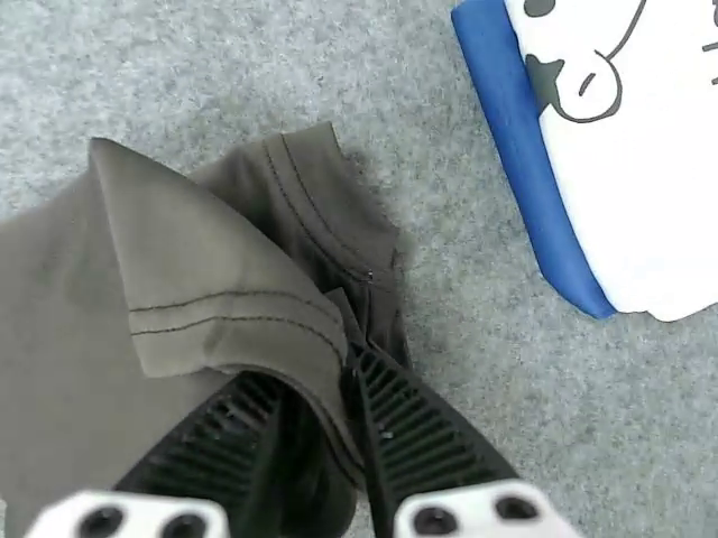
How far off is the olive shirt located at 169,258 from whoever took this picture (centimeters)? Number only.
12.5
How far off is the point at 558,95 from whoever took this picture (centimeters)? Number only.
18.6
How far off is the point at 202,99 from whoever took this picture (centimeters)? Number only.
20.5
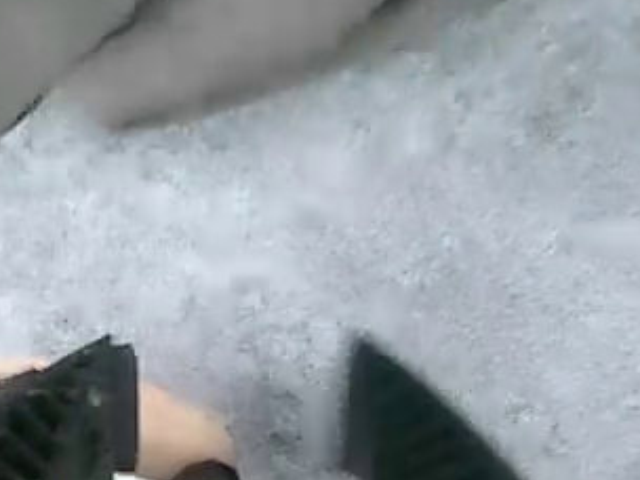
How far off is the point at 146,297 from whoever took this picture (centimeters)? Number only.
21.0
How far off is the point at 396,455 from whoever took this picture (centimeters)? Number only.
10.8
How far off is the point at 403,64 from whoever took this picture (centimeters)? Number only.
18.1
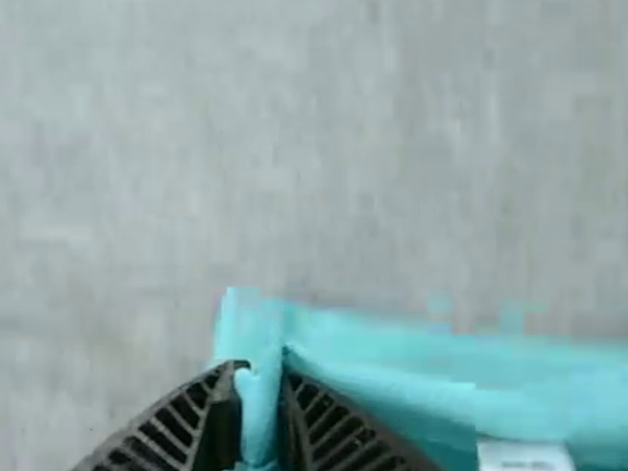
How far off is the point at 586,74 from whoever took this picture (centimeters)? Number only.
24.9
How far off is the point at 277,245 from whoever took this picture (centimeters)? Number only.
23.2
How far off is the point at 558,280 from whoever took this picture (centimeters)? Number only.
22.0
